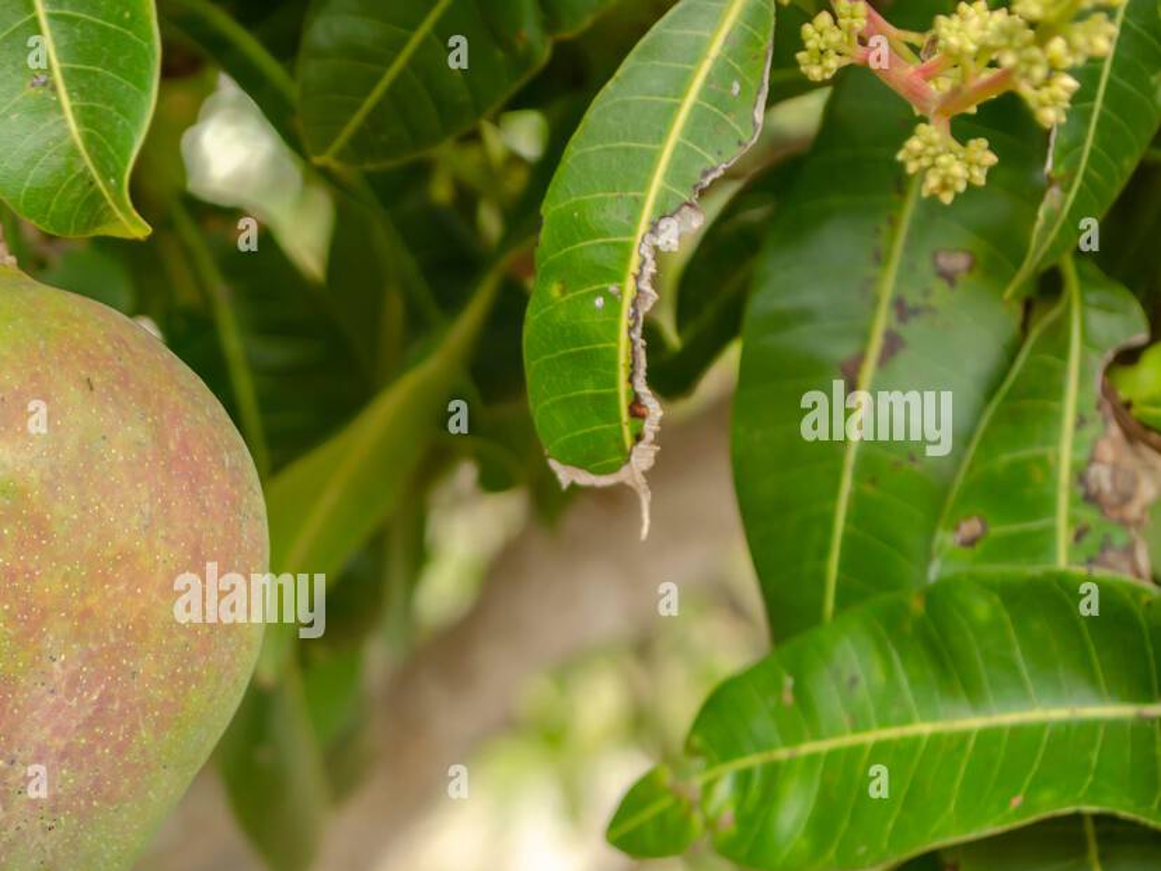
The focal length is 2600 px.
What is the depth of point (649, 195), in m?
0.42
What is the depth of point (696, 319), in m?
0.56
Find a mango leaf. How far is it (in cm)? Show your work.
Location: (868, 340)
Edges: (802, 629), (912, 115)
Apparent size = √((912 - 802)² + (629 - 115)²) = 526 px
Physical size ≈ 10.0 cm
Depth = focal length · physical size / apparent size = 2600 · 10.0 / 526 = 49.4 cm
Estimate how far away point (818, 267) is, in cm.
49.8
